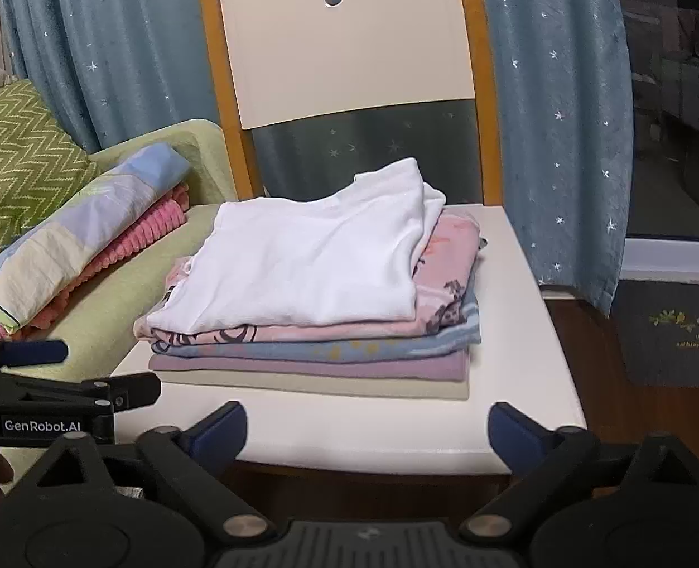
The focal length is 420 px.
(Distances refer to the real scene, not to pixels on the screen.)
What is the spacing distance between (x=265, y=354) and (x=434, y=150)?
0.542 meters

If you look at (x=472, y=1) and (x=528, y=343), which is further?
(x=472, y=1)

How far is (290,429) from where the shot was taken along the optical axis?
24.7cm

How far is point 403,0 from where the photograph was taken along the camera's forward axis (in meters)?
0.387

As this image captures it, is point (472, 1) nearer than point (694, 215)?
Yes

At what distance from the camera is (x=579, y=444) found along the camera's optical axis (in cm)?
7.4

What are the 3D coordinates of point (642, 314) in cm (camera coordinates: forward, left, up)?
(79.2, -68.2, -6.1)

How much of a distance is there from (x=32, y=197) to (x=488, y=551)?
80.2 centimetres

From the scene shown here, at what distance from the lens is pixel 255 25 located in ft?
1.411

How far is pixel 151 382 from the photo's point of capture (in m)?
0.183

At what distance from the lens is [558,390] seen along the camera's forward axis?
0.228 metres

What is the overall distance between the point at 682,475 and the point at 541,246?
842 millimetres

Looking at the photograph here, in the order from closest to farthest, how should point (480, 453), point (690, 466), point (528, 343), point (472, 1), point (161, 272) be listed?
point (690, 466), point (480, 453), point (528, 343), point (472, 1), point (161, 272)

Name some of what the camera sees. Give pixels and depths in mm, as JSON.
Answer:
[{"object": "cream chair", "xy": [538, 349], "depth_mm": 261}]

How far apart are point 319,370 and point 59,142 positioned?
0.722 m

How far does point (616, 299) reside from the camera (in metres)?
0.857

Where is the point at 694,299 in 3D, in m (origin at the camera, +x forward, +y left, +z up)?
(0.785, -0.872, -0.022)

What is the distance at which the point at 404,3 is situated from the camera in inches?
15.27
